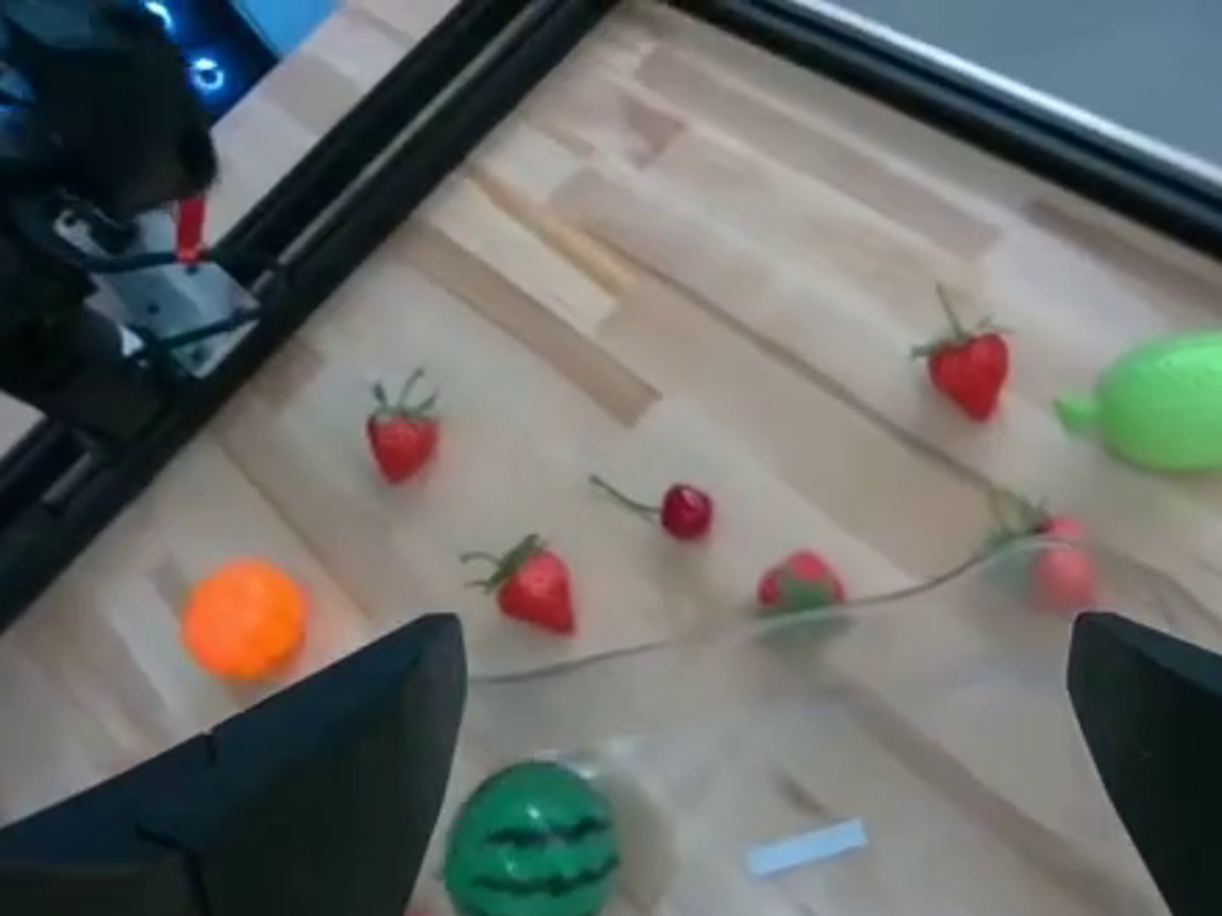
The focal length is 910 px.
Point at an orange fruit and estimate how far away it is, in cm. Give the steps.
Location: (246, 608)
Endpoints: (203, 579), (285, 661)
Size in the image = sqrt((285 - 203)**2 + (661 - 579)**2) = 116 px
Actual size ~ 5.2 cm
Distance = focal length * actual size / size in the image = 910 * 5.2 / 116 = 40.8 cm
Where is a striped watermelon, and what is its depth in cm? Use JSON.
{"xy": [530, 839], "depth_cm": 30.0}
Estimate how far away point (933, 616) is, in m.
0.35
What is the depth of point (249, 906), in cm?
6.3
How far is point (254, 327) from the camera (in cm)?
48.6
